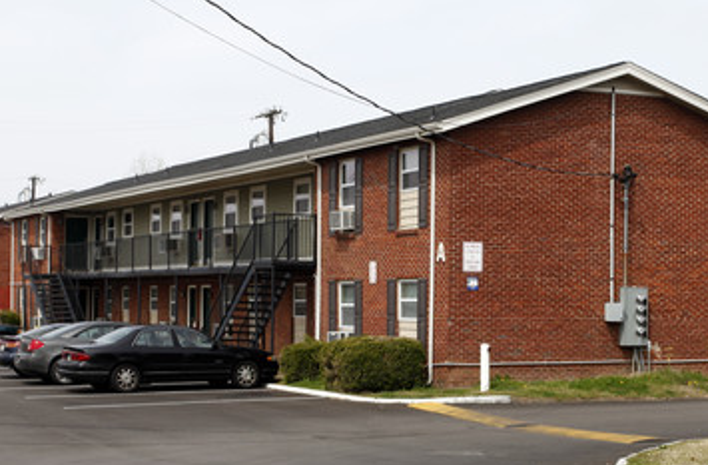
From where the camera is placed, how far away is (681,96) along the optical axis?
88.3ft

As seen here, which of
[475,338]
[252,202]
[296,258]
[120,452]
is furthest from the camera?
[252,202]

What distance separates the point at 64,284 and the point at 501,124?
86.2 feet

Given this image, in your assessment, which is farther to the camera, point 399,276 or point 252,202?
point 252,202

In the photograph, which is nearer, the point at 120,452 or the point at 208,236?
the point at 120,452

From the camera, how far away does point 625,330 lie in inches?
1028

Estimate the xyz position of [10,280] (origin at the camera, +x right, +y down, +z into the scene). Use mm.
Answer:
(-17900, 2514, 59168)

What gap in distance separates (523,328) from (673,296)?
4.35 meters

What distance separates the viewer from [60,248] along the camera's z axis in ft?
159

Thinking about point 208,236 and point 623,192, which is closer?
point 623,192

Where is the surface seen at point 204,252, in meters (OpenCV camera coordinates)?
(-4.75, 0.64, 35.92)

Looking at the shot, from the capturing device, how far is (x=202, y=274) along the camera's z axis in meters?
36.0

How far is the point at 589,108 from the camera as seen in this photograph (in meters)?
26.4

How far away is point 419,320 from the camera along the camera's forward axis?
82.4 feet

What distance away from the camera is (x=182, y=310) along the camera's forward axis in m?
41.3

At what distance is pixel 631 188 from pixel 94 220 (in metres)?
29.9

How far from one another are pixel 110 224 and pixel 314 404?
2889 cm

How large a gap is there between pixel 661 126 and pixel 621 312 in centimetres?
471

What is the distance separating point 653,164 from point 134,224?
25.3 m

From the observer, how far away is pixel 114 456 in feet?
46.7

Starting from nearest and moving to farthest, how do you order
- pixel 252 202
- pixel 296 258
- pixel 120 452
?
1. pixel 120 452
2. pixel 296 258
3. pixel 252 202

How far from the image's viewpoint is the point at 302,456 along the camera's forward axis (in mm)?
14252

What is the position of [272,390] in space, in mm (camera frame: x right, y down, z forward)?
(-1834, 3538, 25212)
